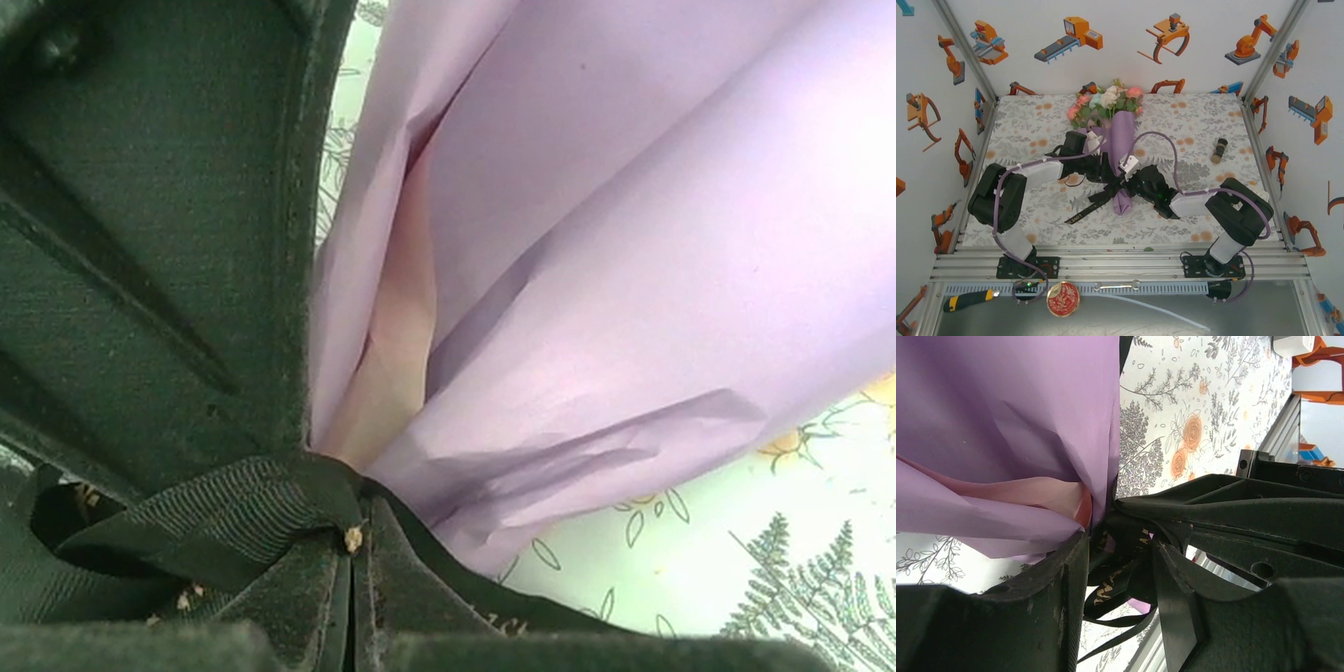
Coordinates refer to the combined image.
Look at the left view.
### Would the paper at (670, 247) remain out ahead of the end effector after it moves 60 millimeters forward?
no

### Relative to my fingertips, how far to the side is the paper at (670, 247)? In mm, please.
right 59 millimeters

